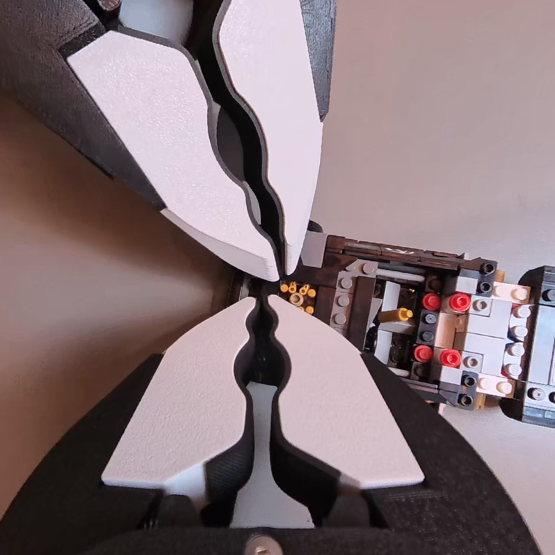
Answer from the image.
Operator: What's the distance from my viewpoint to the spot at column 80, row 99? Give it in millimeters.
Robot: Approximately 88 mm.
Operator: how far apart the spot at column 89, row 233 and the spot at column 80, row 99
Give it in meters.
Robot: Just about 0.12 m.
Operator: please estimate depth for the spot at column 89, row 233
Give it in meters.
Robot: The depth is 0.19 m.
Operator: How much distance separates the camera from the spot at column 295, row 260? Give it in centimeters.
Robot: The camera is 14 cm from the spot at column 295, row 260.
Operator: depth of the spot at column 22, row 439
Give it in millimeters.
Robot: It's roughly 167 mm from the lens.
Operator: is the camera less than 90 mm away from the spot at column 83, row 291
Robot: Nope
